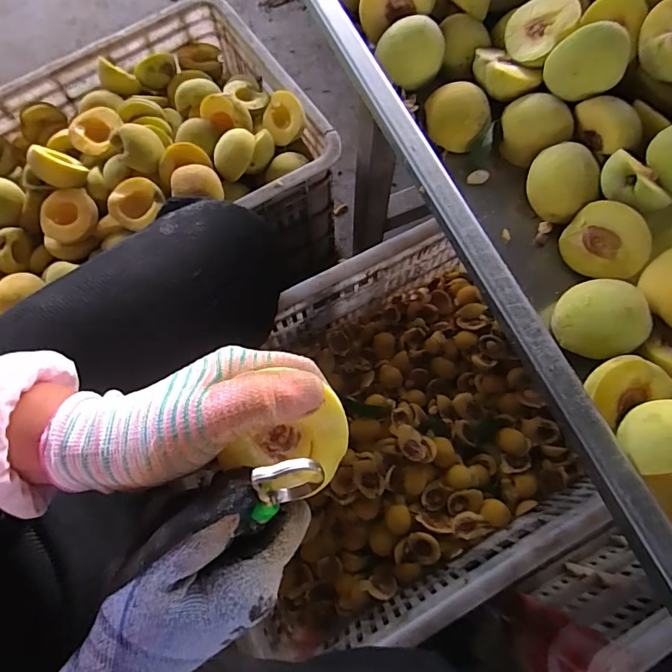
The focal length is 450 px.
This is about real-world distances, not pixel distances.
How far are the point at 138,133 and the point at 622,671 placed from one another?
729 millimetres

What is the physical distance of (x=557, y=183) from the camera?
375 mm

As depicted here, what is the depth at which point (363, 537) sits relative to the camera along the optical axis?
20.57 inches

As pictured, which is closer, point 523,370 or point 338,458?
point 338,458

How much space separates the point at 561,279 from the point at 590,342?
0.251 feet

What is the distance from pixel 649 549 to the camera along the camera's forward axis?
26.7 centimetres

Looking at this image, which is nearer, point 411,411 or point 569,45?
point 569,45

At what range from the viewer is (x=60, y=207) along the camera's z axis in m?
0.56

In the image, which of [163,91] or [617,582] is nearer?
[617,582]

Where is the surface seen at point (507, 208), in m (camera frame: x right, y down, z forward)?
(0.153, -0.114, 0.406)

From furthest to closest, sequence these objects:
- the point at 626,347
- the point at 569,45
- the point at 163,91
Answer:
the point at 163,91
the point at 569,45
the point at 626,347

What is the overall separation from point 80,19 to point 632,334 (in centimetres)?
131.7

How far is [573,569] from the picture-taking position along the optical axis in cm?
63.3

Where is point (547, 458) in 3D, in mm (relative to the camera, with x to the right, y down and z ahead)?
(254, 148, 547)

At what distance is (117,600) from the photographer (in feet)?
0.69

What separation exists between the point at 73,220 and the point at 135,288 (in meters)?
0.26

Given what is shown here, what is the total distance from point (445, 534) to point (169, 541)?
383 mm

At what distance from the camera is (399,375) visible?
1.936 feet

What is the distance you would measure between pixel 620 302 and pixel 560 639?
0.39 m

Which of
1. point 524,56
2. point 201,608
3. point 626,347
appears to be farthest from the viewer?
point 524,56

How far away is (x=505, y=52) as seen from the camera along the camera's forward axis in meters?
0.42

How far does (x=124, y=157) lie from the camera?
546 millimetres

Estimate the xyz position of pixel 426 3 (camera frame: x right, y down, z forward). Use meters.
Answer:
(0.085, -0.312, 0.428)
